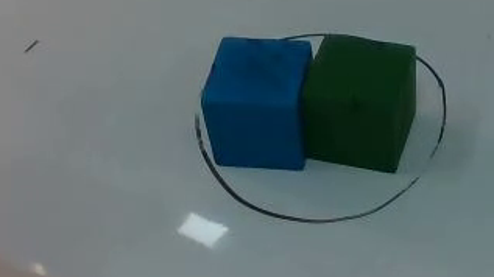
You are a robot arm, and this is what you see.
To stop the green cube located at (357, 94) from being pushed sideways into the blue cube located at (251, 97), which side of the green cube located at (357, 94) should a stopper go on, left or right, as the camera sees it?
Left

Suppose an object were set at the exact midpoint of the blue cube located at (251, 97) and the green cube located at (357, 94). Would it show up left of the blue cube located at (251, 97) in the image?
No

